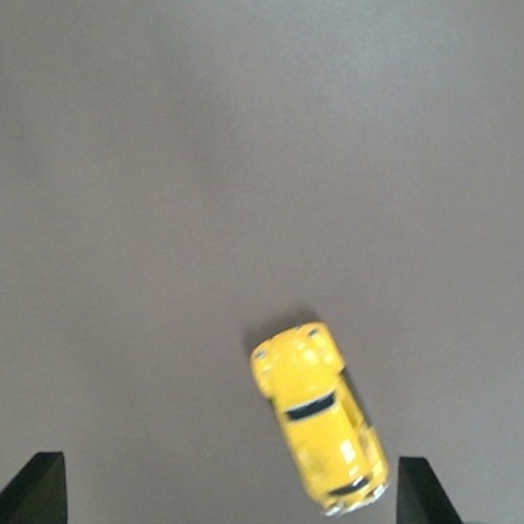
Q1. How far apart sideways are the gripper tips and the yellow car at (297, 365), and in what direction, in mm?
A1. It comes to 24 mm right.

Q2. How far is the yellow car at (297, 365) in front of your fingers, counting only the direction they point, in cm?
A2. 13 cm from the fingertips.

